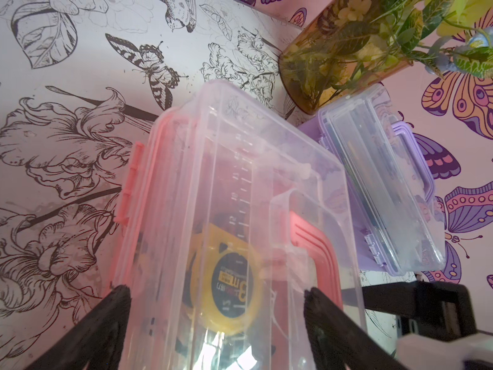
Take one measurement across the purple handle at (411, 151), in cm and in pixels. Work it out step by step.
Real size ≈ 11.7 cm
Edge pixels: (398, 121), (432, 195)
Size in pixels = sqrt((432 - 398)^2 + (195 - 121)^2) = 81 px
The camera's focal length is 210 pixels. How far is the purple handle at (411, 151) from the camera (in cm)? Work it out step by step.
Depth = focal length * real size / size in pixels = 210 * 11.7 / 81 = 30.3 cm
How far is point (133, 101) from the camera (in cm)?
21.4
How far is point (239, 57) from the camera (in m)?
0.346
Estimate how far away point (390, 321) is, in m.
0.416
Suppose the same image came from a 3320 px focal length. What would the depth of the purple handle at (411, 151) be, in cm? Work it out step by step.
Depth = focal length * real size / size in pixels = 3320 * 11.7 / 81 = 479.6 cm
